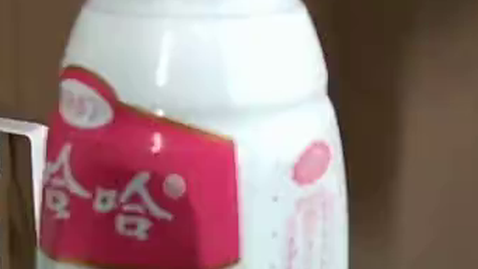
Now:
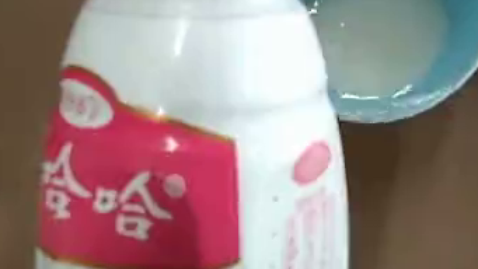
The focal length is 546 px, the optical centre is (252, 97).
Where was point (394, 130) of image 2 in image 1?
out of view
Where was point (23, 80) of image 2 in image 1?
out of view
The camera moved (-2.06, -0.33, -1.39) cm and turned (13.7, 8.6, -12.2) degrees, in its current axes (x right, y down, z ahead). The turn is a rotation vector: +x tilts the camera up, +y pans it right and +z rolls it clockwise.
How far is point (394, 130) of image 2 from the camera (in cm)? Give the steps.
In image 1: out of view, so can't triangulate
Depth by eye ≈ 23.8 cm
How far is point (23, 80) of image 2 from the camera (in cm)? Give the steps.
In image 1: out of view, so can't triangulate
Depth by eye ≈ 26.8 cm
